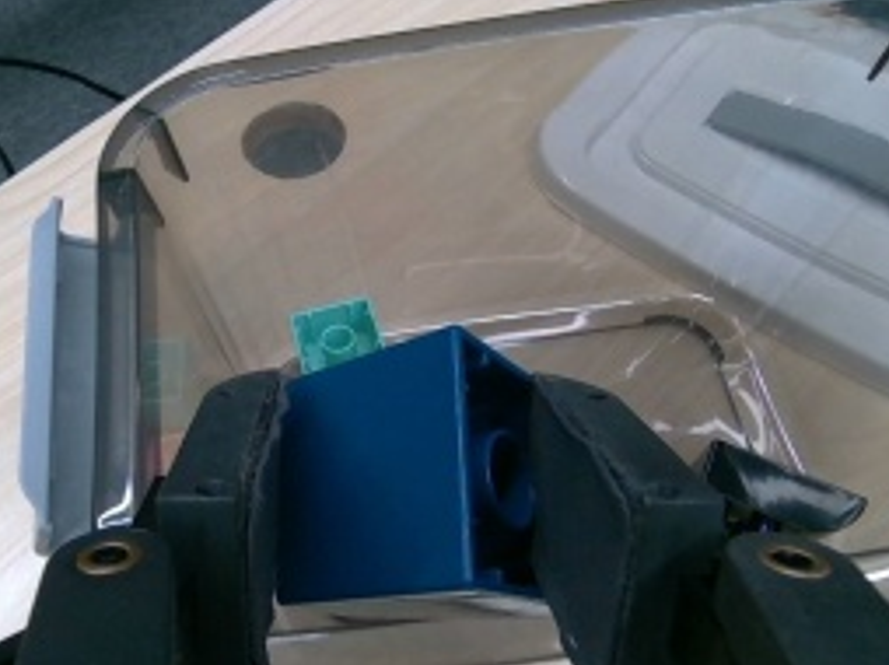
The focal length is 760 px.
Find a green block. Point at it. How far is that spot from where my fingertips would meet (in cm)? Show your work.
Where the fingertips would meet: pixel (411, 442), depth ~ 11.2 cm
Green block: pixel (334, 330), depth ~ 28.8 cm
Ahead = object depth - fingertip depth = 28.8 - 11.2 = 17.6 cm
Right of the fingertips ~ -1.2 cm
Down from the fingertips ~ -3.2 cm
Straight-line distance = sqrt(ahead**2 + right**2 + down**2) = sqrt(17.6**2 + (-1.2)**2 + (-3.2)**2) = 17.9 cm
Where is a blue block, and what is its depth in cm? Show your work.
Pixel: (407, 477)
Edges: (401, 345), (406, 593)
Apparent span = sqrt((406 - 401)**2 + (593 - 345)**2) = 248 px
Physical span ~ 3.1 cm
Depth = focal length * physical span / apparent span = 760 * 3.1 / 248 = 9.5 cm
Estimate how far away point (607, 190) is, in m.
0.33
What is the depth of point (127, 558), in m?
0.07
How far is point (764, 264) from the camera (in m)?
0.31
